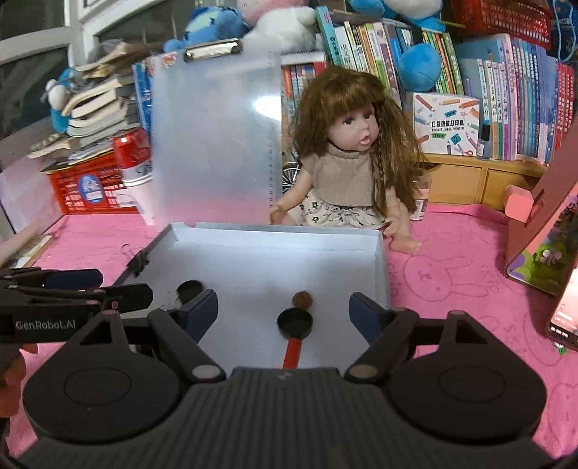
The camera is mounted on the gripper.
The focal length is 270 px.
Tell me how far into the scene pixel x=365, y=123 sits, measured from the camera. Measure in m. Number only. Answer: 0.288
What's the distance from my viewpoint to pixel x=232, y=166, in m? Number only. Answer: 0.398
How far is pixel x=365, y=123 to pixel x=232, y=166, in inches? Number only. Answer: 8.2
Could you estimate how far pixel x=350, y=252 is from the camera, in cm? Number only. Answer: 32.8
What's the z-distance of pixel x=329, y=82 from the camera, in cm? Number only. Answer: 28.1
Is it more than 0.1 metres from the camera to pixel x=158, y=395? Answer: no
